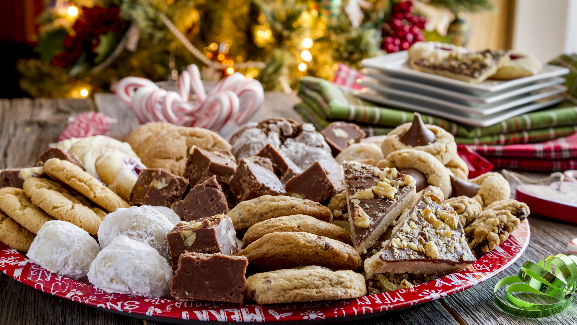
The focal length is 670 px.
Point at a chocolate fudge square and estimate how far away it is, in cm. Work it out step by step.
Pixel: (210, 277)
Opposite edges: (172, 279), (245, 277)
Size in the image = √((245 − 172)² + (279 − 277)²) = 73 px
True size ≈ 3.4 cm
Distance from the camera = focal length × true size / size in the image = 670 × 3.4 / 73 = 31.2 cm
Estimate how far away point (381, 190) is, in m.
0.356
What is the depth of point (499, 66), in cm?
55.9
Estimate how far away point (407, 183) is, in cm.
36.3
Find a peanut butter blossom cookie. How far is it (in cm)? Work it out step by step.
Pixel: (421, 140)
Opposite edges: (386, 135), (456, 145)
Size in the image = √((456 − 386)² + (145 − 135)²) = 71 px
True size ≈ 4.5 cm
Distance from the camera = focal length × true size / size in the image = 670 × 4.5 / 71 = 42.5 cm
